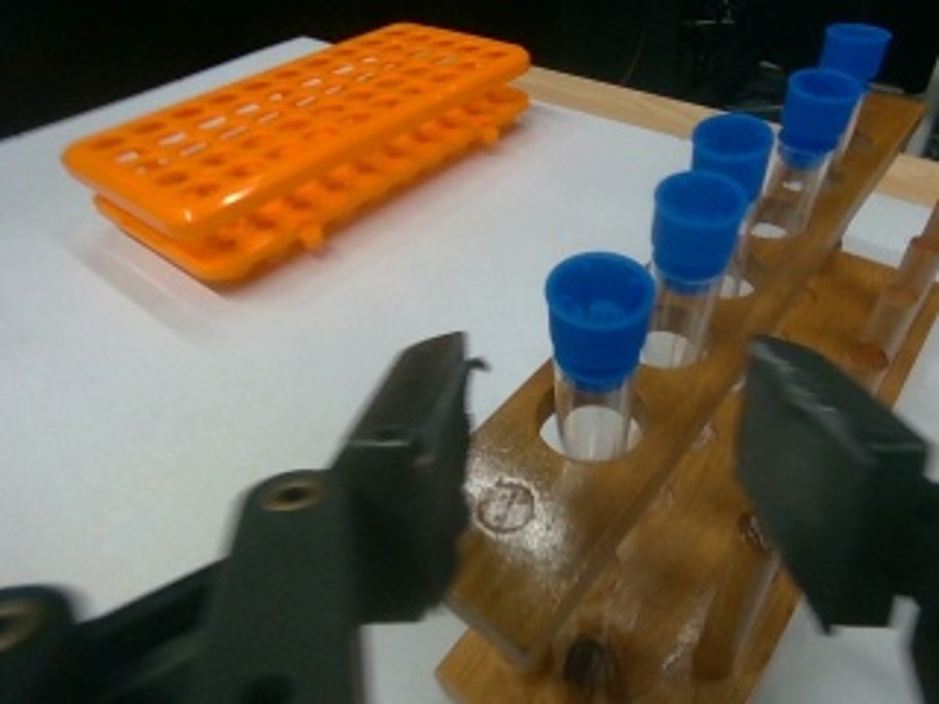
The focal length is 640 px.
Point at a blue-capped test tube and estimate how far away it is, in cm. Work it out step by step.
Location: (600, 286)
Edges: (556, 356), (638, 356)
Size in pixels = 638 − 556 = 82 px
True size ≈ 1.1 cm
Depth = focal length × true size ÷ size in pixels = 640 × 1.1 ÷ 82 = 8.6 cm
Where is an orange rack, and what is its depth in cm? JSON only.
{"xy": [230, 177], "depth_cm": 29.7}
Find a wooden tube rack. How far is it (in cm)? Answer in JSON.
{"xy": [600, 547], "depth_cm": 10.9}
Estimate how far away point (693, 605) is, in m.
0.17
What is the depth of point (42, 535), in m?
0.21
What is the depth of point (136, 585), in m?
0.20
